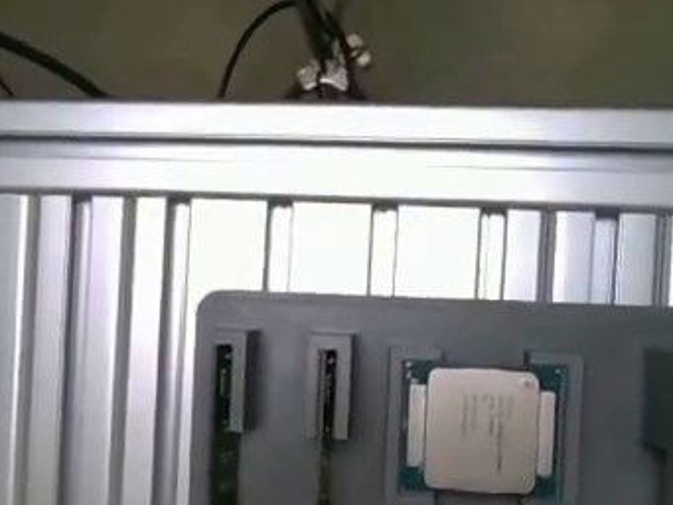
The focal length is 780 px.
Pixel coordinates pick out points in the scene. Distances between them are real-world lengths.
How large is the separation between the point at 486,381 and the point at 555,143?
9.2 cm

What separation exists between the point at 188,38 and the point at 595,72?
59.2 cm

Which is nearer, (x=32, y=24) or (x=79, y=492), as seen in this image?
(x=79, y=492)

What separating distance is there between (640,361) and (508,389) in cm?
5.0

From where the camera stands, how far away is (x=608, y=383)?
0.276m

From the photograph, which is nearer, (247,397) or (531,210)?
(247,397)

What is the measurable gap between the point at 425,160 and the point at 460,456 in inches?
4.28

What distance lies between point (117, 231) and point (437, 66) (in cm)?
93.7

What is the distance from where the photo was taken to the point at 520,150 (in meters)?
0.295

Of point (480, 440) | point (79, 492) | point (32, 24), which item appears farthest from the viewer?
point (32, 24)

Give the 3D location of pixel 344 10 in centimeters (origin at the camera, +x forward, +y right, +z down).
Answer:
(118.5, 0.9, -35.4)

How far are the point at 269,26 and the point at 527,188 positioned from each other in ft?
3.086

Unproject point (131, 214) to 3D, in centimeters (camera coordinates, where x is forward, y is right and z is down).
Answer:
(30.2, -8.1, -1.5)

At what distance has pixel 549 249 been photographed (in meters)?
0.290

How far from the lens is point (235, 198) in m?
0.299

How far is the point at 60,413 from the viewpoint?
0.294 m

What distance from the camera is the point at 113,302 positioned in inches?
11.67

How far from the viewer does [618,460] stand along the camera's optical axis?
273 millimetres

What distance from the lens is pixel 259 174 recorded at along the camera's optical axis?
29.8 cm

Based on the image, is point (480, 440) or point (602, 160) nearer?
point (480, 440)

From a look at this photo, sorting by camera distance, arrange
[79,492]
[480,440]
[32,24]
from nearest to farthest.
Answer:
1. [480,440]
2. [79,492]
3. [32,24]

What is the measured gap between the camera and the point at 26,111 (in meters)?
0.305

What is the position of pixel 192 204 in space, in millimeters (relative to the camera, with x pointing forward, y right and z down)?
(298, -56, -18)
